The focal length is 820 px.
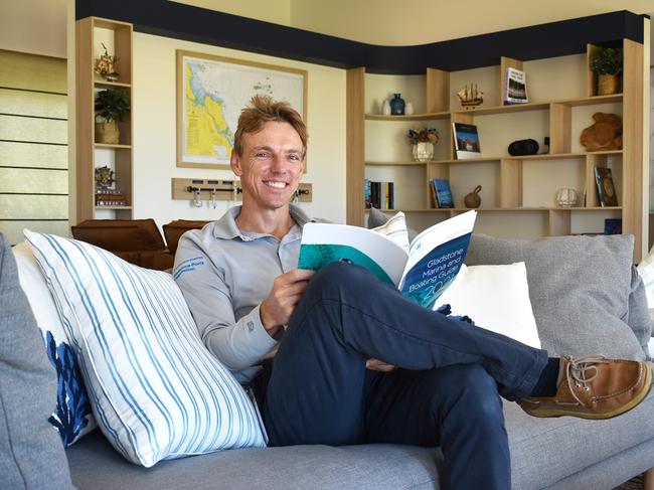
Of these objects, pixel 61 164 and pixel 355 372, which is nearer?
pixel 355 372

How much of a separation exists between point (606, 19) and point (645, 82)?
22.6 inches

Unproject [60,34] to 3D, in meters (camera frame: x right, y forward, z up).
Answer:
(-2.44, 7.52, 1.93)

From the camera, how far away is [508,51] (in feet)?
22.5

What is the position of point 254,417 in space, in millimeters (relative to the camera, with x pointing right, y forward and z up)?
(-153, 1718, -361)

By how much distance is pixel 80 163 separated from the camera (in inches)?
240

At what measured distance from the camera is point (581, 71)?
6758 mm

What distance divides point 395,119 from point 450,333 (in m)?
6.23

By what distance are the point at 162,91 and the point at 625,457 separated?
5.10 m

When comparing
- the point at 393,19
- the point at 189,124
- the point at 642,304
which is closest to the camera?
the point at 642,304

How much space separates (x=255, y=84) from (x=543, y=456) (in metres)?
5.56

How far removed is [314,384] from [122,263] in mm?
482

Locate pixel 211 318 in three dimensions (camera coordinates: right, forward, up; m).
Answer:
(-0.27, 1.94, -0.17)

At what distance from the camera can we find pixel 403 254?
1596mm

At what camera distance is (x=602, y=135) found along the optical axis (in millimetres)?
6539

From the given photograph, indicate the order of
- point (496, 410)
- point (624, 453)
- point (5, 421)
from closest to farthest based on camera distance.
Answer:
point (5, 421) < point (496, 410) < point (624, 453)

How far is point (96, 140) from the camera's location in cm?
609

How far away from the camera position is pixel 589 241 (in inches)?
103

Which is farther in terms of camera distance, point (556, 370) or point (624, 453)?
point (624, 453)

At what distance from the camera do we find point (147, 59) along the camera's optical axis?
6.41 meters

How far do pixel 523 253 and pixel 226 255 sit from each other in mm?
1018

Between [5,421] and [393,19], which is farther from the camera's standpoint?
[393,19]

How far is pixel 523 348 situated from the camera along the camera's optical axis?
1.62 m
